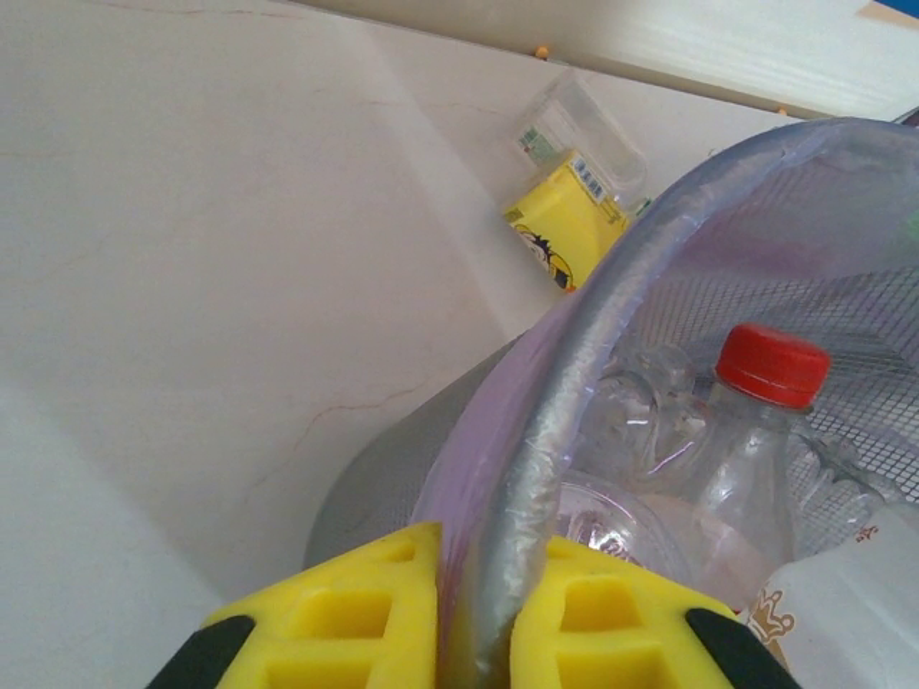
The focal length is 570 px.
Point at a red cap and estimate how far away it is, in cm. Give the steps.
Position in the image: (780, 369)
Endpoints: (761, 398), (785, 333)
Span in pixels = sqrt((785 - 761)^2 + (398 - 333)^2) = 69 px
Actual span: about 2.3 cm
Depth = focal length * actual span / span in pixels = 570 * 2.3 / 69 = 19.0 cm
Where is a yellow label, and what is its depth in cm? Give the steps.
Position in the image: (569, 221)
Endpoints: (533, 251), (608, 193)
Span in pixels = sqrt((608 - 533)^2 + (251 - 193)^2) = 95 px
Actual span: about 6.2 cm
Depth = focal length * actual span / span in pixels = 570 * 6.2 / 95 = 37.2 cm
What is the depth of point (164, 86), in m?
0.346
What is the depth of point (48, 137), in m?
0.312
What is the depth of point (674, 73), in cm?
56.9
